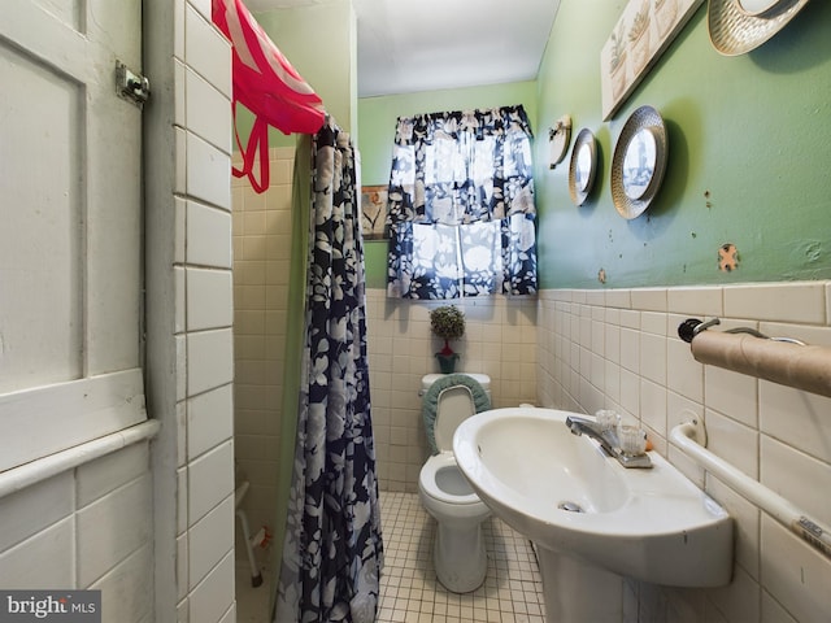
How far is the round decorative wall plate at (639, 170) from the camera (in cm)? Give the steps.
Edges: (647, 105), (632, 219)
Actual span ≈ 30.9 cm
Span in the image = sqrt((647 - 632)^2 + (219 - 105)^2) = 115 px
Focal length ≈ 330 px
Depth = focal length * actual span / span in the image = 330 * 30.9 / 115 = 88.7 cm
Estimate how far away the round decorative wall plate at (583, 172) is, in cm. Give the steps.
Edges: (586, 128), (580, 206)
Actual span ≈ 29.7 cm
Span in the image = sqrt((586 - 580)^2 + (206 - 128)^2) = 78 px
Depth = focal length * actual span / span in the image = 330 * 29.7 / 78 = 125.7 cm
